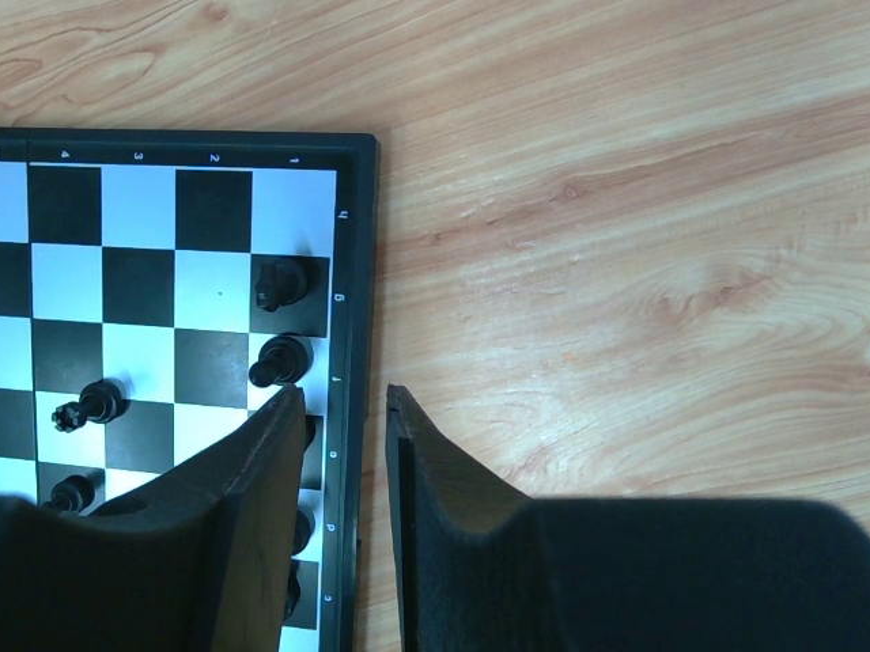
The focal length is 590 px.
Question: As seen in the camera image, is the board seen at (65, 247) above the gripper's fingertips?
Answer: Yes.

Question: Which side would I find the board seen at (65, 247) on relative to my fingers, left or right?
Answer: left

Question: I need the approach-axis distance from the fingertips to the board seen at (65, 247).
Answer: Roughly 9.6 centimetres.

